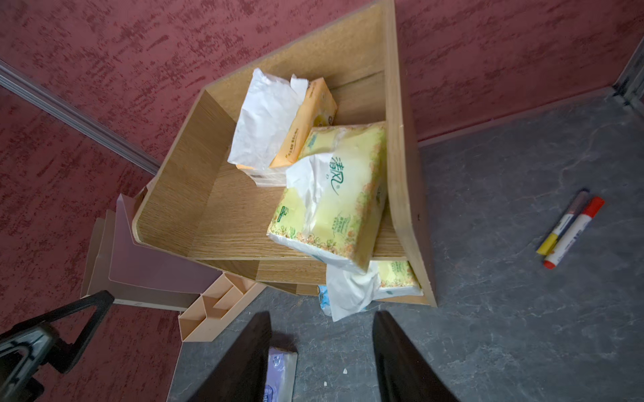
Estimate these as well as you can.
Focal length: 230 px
How far to the left or right of where the gripper is pointing is the yellow-green tissue pack at (325, 222)?
-> Right: 0.005 metres
Robot, how far forward along the gripper's axis is the yellow-green tissue pack at (325, 222) from your fingertips?
(a) 0.195 metres
(b) 0.066 metres
(c) 0.136 metres
(d) 0.095 metres
-> (d)
